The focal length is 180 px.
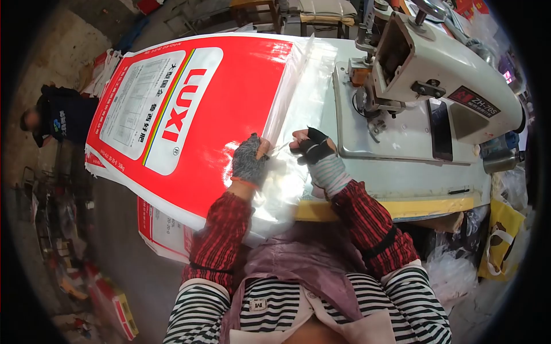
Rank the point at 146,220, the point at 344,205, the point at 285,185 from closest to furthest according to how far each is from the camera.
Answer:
the point at 344,205
the point at 285,185
the point at 146,220

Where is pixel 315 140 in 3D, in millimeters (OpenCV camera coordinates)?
(87, -52, 335)

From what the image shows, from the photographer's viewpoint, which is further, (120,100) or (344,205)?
(120,100)

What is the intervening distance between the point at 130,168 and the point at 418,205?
2.735ft

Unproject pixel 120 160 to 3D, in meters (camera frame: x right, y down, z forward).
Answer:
(-0.524, -0.020, 0.443)

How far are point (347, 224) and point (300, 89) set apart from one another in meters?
0.330

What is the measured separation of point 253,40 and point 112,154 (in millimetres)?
648

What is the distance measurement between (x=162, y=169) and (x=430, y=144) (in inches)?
27.17

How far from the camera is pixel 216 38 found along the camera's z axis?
0.442 m

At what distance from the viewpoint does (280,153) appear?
1.328ft

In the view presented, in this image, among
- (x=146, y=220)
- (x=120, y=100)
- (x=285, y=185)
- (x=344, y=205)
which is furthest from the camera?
(x=146, y=220)

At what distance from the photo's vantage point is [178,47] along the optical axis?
0.476m

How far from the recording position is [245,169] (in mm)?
334

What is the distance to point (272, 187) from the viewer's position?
405mm

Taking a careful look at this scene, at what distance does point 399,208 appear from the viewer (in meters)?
0.340

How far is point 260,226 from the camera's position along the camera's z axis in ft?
1.293

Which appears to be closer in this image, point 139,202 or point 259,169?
point 259,169

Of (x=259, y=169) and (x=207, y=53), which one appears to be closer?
(x=259, y=169)

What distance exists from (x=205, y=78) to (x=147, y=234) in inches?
44.03

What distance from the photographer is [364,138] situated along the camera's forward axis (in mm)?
331

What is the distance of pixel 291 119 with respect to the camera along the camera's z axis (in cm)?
41.0

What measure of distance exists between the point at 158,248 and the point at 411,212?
133.7cm

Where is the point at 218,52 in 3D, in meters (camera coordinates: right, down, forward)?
(-0.160, -0.345, 0.432)
